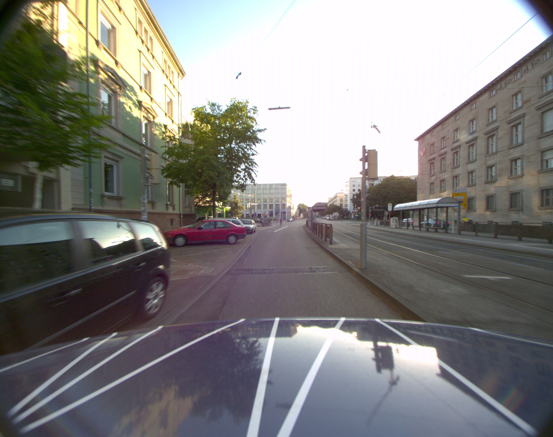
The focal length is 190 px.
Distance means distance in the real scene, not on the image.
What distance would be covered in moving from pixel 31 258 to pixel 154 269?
139 cm

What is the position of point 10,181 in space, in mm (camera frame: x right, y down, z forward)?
(-10483, -1536, 7638)

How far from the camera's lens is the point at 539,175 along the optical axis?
853 inches

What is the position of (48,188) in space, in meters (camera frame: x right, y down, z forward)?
(-9.01, -1.28, 7.65)

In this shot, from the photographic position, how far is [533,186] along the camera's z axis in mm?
22325

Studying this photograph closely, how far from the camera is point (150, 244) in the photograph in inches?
125

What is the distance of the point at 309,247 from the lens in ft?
35.3

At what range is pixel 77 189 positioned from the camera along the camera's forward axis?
8.67m

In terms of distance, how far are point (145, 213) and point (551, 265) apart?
781 inches

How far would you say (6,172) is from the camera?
629 cm

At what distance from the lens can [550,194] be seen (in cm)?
2104

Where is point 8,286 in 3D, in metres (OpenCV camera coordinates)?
(-2.21, 0.54, 1.59)

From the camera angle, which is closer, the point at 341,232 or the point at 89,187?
the point at 89,187

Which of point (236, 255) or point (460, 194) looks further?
point (460, 194)

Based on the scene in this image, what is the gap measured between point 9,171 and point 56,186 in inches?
54.7

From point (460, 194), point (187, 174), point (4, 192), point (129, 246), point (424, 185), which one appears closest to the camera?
point (129, 246)

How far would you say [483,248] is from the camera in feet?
31.7

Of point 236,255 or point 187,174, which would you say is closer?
point 236,255

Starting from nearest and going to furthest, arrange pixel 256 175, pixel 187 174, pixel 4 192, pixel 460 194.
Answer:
pixel 4 192 < pixel 187 174 < pixel 256 175 < pixel 460 194

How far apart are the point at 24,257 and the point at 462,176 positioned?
4647cm

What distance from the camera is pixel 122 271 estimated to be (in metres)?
2.43

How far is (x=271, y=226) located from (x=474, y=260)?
29760mm

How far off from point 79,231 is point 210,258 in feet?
20.1
